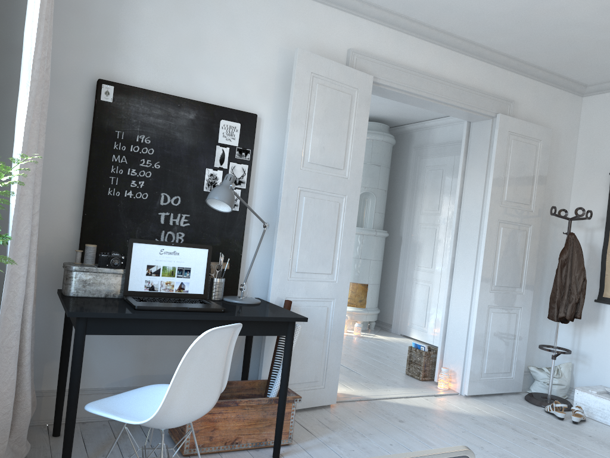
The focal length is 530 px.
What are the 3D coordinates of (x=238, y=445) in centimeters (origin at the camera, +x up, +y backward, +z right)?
(-110, -282, -35)

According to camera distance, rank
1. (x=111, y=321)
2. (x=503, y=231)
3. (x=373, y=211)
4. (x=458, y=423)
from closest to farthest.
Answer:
1. (x=111, y=321)
2. (x=458, y=423)
3. (x=503, y=231)
4. (x=373, y=211)

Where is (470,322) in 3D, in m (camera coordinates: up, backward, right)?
(-0.70, -4.42, 1.38)

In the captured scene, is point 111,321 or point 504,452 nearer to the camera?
point 111,321

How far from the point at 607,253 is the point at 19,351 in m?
4.48

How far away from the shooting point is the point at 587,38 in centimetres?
381

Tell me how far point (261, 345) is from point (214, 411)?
2.67ft

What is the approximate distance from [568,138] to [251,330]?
12.3 feet

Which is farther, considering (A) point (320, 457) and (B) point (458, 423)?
(B) point (458, 423)

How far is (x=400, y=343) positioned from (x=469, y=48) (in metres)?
3.58

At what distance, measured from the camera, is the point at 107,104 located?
9.54 ft

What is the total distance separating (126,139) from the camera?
2.97 m

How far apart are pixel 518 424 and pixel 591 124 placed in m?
2.80

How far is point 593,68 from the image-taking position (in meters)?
4.38

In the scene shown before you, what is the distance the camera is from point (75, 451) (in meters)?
2.61

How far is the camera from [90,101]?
115 inches

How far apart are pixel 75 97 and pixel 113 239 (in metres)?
0.80

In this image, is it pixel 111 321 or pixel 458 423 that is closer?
pixel 111 321

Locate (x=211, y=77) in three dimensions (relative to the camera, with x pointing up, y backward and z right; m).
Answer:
(0.98, -3.24, -0.57)

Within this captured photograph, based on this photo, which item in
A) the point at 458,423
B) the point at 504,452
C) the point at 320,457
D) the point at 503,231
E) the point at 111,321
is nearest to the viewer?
the point at 111,321

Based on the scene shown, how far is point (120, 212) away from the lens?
9.76ft

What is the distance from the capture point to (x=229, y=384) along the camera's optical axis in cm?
309

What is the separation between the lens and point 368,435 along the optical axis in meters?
3.26
